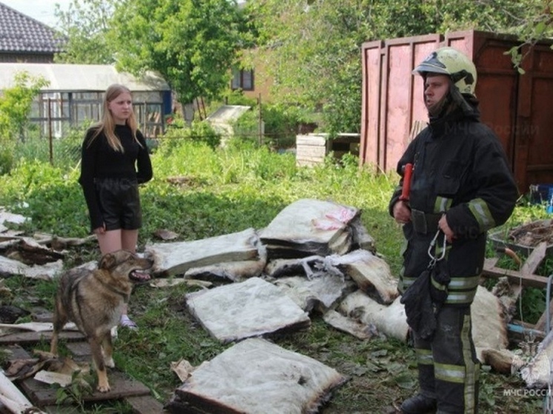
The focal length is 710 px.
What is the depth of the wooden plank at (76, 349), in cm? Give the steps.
Edge pixels: (67, 348), (89, 346)
Actual size ≈ 15.9 cm
Apparent size = √((89 − 67)² + (348 − 346)²) = 22 px
Depth = focal length × actual size ÷ apparent size = 710 × 15.9 ÷ 22 = 513.1 cm
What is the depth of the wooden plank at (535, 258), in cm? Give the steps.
Edge pixels: (545, 241), (524, 274)
Actual size ≈ 33.7 cm
Apparent size = √((545 − 524)² + (274 − 241)²) = 39 px
Depth = focal length × actual size ÷ apparent size = 710 × 33.7 ÷ 39 = 613.5 cm
